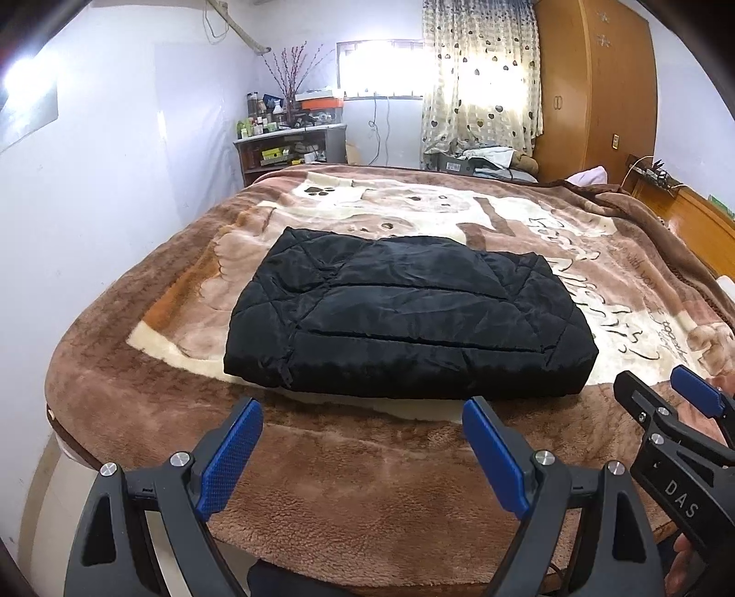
Operator: Camera-to-surface at <466, 92> range?
Robot: around 1.431 m
Operator: Where in the image do you see the black quilted jacket, and how far from the camera (in m)? Write "can't see it" for anything that's not in the picture.
Robot: <404, 312>, 0.320 m
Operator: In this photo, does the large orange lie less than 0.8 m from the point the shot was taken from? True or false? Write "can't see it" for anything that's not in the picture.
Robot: can't see it
Operator: Is the surface at <268, 340> in excess of 0.44 m from the lens? True or false?
Robot: false
Operator: At which pixel can you see the cluttered shelf, and how far away, in m? Write "can't see it" for anything that's not in the picture.
Robot: <289, 142>, 1.707 m
